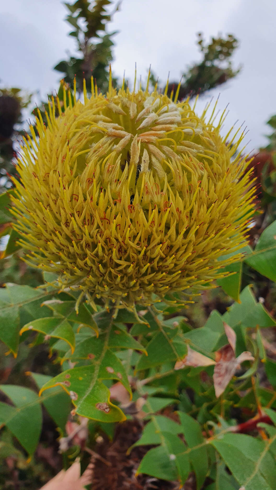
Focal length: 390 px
Distance of the dried brown leaf at (193, 360) relative to the green leaf at (94, 376) (centimetres)? -> 5.3 cm
Planning a pinch grasp on the dome of flower head at (130, 197): how wide is it (centimetres)? -> 9.4 cm
Given the dried brown leaf at (193, 360) and the dome of flower head at (130, 197), return the one farther from the camera. -> The dried brown leaf
How wide does the dried brown leaf at (193, 360) measure (centimetres)? -> 1.1 cm
Tell me which of the green leaf at (94, 376) and the reddish brown leaf at (227, 367) is more distant from the lens. -> The reddish brown leaf
